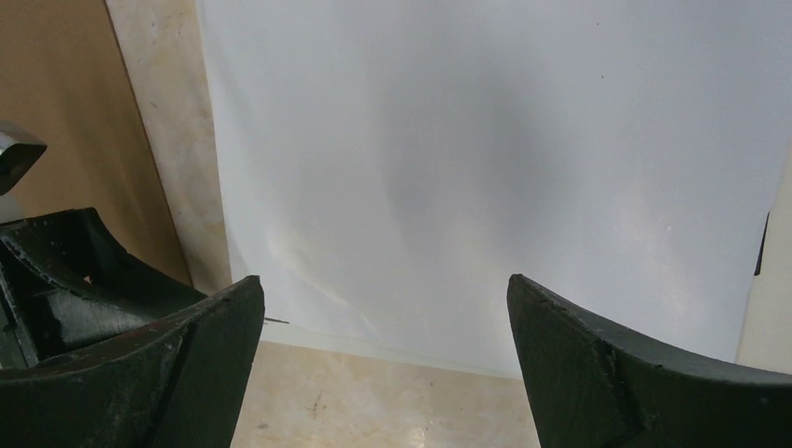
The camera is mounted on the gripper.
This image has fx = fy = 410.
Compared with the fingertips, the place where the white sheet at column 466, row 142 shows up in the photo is higher.
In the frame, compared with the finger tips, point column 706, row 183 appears higher.
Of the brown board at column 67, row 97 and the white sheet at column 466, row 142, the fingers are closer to the white sheet.
